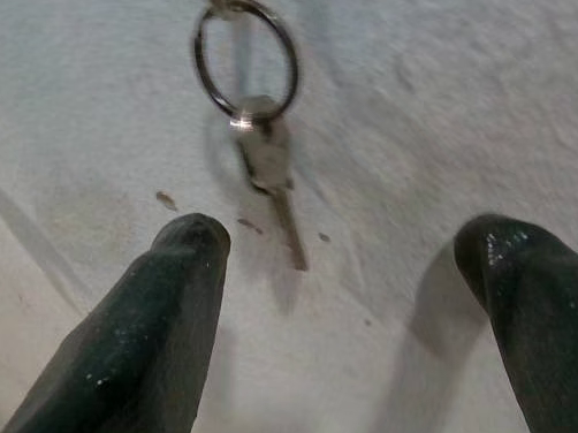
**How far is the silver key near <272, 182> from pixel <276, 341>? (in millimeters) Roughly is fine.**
78

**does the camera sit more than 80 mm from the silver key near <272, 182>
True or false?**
true

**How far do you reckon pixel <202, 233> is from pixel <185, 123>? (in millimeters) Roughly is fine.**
48

